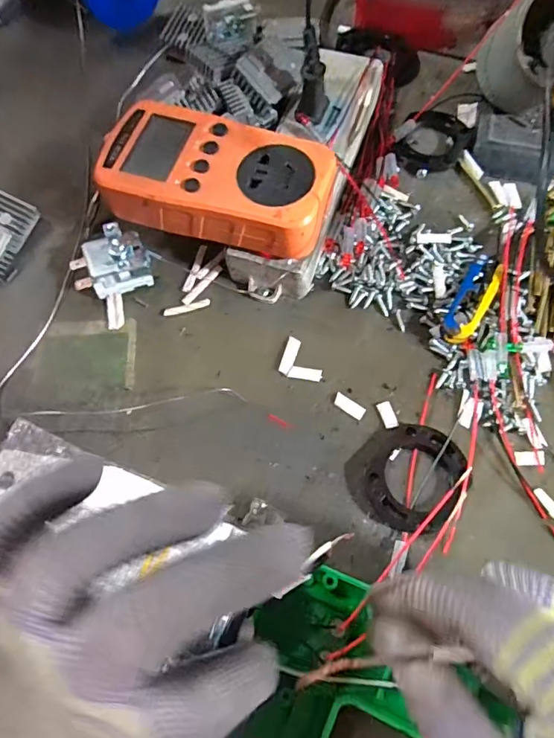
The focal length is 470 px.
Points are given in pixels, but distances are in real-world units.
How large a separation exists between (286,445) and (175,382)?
0.078m

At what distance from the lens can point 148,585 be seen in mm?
133

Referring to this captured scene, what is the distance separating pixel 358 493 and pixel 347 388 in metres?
0.061

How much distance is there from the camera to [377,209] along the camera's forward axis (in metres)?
0.319

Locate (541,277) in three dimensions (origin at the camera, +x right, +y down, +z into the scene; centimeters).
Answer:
(16.7, -5.8, 29.8)

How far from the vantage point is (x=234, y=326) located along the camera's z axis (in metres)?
0.296

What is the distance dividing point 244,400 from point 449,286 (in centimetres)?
14.9

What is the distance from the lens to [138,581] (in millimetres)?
133

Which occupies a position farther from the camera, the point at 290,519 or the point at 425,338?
the point at 425,338

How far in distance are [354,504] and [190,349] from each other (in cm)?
13.3

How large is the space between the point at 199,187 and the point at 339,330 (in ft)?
0.384

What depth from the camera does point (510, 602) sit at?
0.148 metres

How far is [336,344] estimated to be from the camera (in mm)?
292

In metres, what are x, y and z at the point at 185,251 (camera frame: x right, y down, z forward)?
(-0.061, -0.078, 0.312)

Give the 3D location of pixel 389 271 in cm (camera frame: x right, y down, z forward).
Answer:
(7.3, -6.3, 30.5)

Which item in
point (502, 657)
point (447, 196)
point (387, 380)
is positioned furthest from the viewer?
point (447, 196)

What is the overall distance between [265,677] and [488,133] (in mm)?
359

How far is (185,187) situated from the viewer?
25.4 cm

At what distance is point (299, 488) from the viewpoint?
26.0cm

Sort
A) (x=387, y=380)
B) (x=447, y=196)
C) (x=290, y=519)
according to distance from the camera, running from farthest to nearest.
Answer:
(x=447, y=196)
(x=387, y=380)
(x=290, y=519)

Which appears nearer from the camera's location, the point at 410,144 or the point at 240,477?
the point at 240,477

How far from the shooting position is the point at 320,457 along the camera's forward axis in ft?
0.875

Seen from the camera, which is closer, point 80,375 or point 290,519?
point 290,519
